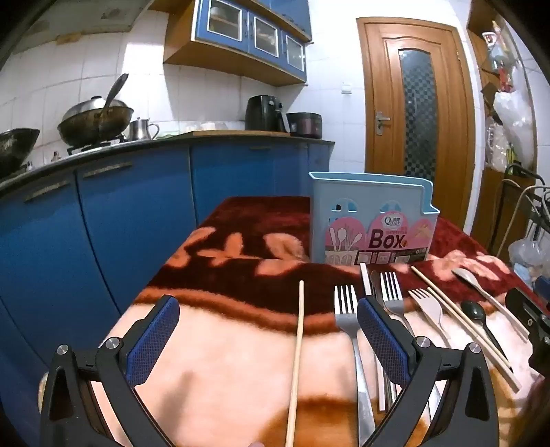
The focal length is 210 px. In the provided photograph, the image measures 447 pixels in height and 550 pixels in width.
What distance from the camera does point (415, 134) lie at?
1.116 metres

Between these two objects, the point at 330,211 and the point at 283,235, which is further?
the point at 283,235

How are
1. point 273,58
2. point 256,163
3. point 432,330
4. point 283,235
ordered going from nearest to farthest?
point 432,330, point 283,235, point 256,163, point 273,58

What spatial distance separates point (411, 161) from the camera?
120.7cm

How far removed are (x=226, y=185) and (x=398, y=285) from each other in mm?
726

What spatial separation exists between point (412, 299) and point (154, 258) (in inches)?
26.98

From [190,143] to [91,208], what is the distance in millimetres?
376

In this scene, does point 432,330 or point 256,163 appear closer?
point 432,330

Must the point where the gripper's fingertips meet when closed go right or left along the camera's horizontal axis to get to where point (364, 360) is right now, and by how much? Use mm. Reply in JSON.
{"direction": "right", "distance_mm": 71}

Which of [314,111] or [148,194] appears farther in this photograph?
[314,111]

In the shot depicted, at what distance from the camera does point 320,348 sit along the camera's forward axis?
0.146 m

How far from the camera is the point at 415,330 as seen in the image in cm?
14.5

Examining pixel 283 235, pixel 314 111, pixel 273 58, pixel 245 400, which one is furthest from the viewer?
pixel 314 111

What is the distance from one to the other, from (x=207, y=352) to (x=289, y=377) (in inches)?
2.61

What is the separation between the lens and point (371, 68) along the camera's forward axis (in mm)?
1079

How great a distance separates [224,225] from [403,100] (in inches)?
61.13

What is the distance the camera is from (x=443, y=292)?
7.11 inches

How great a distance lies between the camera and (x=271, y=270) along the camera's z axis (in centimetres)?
24.8

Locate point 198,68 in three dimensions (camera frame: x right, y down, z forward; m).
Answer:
(-0.449, -1.049, 0.968)

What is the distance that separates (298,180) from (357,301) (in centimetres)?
113.6

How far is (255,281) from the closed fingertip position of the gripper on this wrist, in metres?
0.101

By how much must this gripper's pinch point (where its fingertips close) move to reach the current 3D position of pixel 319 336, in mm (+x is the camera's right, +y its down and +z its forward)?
(41, 49, 27)

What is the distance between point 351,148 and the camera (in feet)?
4.747

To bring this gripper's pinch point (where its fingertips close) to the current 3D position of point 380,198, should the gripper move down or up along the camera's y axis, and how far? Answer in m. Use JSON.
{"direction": "up", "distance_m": 0.078}

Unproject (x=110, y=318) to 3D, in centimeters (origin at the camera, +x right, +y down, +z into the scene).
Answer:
(-51.1, 26.6, 49.9)

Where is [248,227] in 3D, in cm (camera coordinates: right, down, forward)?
(-3.9, -1.4, 37.1)

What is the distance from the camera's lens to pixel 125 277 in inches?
21.15
